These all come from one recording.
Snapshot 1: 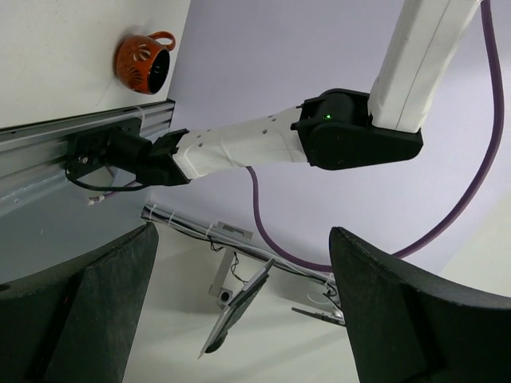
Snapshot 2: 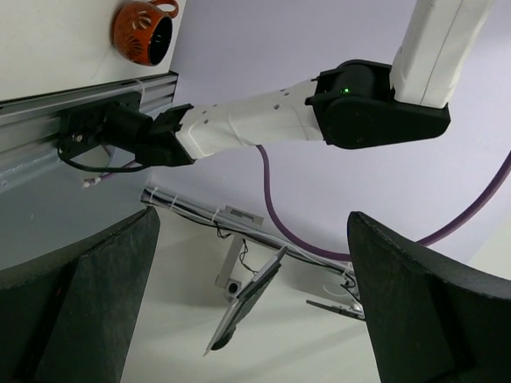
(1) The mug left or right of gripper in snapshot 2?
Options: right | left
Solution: left
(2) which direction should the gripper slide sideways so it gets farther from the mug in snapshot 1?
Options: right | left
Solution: right
